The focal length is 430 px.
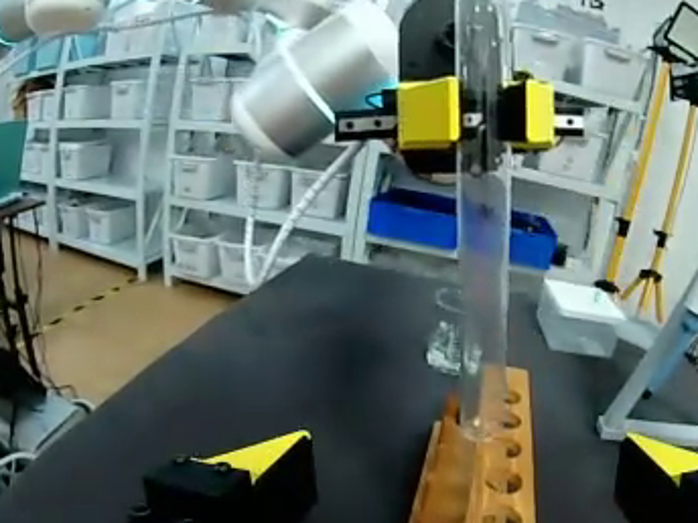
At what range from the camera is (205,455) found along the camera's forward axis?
1.030 ft

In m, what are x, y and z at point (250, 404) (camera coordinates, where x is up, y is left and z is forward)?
(-0.131, 0.099, 0.387)

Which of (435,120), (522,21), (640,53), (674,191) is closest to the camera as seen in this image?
(435,120)

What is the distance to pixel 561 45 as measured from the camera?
1542mm

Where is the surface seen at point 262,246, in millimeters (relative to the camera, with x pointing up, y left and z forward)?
(83, 464, 2257)

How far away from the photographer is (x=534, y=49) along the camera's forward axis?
1.592 meters

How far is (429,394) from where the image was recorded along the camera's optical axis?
1.397 ft

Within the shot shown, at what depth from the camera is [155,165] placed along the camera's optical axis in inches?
110.96

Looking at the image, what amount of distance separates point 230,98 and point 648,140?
6.650 feet

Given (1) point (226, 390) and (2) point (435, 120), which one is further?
(1) point (226, 390)

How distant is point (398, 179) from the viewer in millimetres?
2427

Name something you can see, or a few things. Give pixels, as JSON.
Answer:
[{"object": "upright test tube", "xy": [481, 221]}]

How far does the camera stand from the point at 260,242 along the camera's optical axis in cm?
230.3

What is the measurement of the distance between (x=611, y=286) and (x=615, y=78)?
0.940m

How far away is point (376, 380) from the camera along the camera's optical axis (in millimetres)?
447

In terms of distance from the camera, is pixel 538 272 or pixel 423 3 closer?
pixel 423 3

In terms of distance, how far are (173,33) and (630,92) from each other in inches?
101.31

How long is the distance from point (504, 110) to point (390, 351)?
0.410 metres
